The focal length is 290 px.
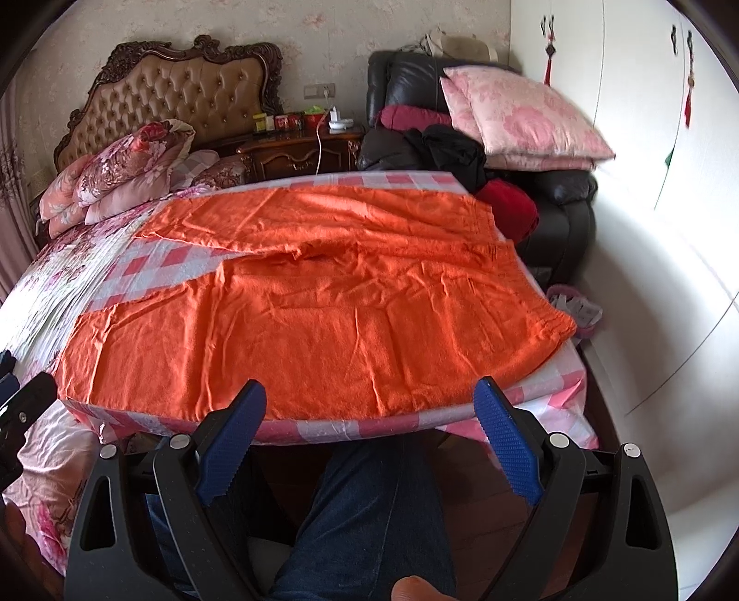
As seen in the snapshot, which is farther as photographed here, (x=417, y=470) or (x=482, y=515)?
(x=482, y=515)

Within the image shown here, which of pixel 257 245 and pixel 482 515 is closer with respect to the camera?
pixel 257 245

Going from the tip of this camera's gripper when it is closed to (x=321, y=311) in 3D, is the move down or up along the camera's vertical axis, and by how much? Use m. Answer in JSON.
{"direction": "up", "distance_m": 0.032}

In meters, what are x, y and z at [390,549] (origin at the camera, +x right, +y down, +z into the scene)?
(0.019, 0.236, 0.204)

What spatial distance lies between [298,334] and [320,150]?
3.544ft

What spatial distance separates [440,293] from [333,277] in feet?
0.441

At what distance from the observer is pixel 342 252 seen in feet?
1.293

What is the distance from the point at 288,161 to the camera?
111.5 cm

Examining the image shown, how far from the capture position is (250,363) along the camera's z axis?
281 millimetres

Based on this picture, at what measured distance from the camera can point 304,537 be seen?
23.6 centimetres

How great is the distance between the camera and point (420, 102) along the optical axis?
1.001m

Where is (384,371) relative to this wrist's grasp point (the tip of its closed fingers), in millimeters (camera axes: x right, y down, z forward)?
(11, 25, 142)

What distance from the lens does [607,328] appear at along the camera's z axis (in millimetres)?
796

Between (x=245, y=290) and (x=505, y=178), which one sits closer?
(x=245, y=290)

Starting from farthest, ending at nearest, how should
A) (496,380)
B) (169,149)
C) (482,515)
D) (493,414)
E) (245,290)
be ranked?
(169,149) > (482,515) > (245,290) > (496,380) > (493,414)

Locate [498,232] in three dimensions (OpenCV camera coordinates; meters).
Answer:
(0.223, -0.132, 0.458)

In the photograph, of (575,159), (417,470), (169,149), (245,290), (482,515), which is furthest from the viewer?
(169,149)

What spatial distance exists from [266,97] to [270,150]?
1.538 feet

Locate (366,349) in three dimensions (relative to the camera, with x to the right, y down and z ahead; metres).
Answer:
(-0.006, 0.042, 0.290)

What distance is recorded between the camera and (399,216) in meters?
0.439

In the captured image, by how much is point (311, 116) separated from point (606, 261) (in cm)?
144.5

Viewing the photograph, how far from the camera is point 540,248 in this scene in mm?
830

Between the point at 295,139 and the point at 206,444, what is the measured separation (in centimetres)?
129.2

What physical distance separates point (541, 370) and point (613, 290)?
2.806ft

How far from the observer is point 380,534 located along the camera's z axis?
0.220 m

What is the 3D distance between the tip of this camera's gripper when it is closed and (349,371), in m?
0.150

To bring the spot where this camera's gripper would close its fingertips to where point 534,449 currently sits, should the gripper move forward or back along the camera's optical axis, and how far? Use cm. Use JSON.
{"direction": "back", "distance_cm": 6.4}
